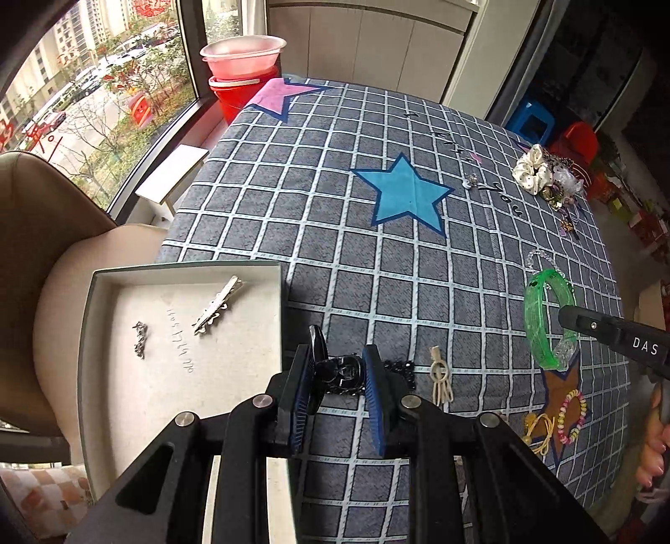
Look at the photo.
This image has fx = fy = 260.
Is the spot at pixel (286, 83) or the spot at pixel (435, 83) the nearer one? the spot at pixel (286, 83)
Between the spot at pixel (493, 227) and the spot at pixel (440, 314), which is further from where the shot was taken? the spot at pixel (493, 227)
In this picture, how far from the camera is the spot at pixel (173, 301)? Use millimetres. 209 millimeters
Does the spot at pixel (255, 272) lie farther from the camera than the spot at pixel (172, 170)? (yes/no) no
